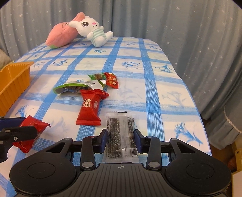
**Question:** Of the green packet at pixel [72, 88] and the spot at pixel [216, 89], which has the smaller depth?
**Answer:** The green packet at pixel [72, 88] is closer.

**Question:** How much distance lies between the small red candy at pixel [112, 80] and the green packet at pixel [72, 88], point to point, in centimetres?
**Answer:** My estimate is 8.9 centimetres.

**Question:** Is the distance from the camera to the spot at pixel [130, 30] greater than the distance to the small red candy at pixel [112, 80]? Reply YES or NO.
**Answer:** YES.

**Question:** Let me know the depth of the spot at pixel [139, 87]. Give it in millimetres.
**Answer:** Its depth is about 263 millimetres.

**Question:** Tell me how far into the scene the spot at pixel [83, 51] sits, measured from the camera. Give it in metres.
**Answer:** Somewhere near 0.412 metres.

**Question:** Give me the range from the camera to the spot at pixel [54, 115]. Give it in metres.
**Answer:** It's about 0.197 metres away.

